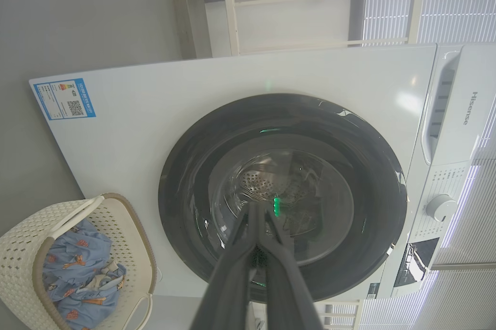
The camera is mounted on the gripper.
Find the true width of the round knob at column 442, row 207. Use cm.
About 4.9 cm

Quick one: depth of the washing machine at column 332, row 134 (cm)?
About 36.9 cm

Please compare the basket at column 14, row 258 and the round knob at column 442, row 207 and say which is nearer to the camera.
The basket

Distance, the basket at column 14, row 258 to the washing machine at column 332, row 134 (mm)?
About 494 mm

